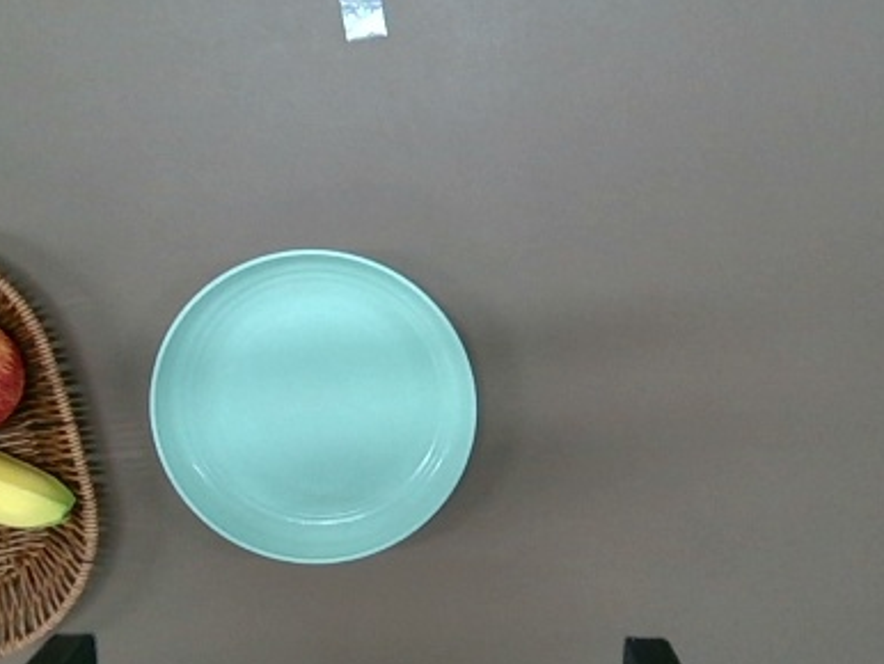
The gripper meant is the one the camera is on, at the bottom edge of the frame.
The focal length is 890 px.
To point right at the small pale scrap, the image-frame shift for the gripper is up.
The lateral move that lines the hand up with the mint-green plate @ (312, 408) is 2.3 inches to the left.
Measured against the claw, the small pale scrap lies left.
